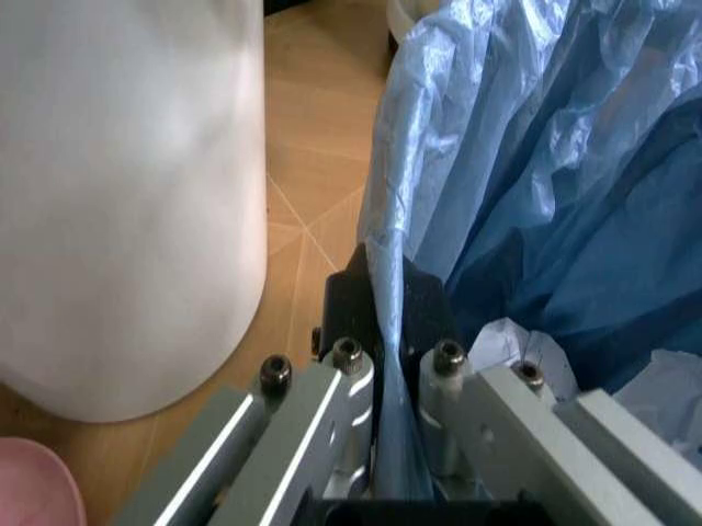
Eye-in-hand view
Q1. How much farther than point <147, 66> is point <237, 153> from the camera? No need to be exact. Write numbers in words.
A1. Four inches.

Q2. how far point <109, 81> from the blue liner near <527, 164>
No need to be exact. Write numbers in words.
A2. Nine inches.

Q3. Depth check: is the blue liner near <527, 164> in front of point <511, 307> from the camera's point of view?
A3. Yes.

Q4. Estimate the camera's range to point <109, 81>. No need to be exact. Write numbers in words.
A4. Seven inches.

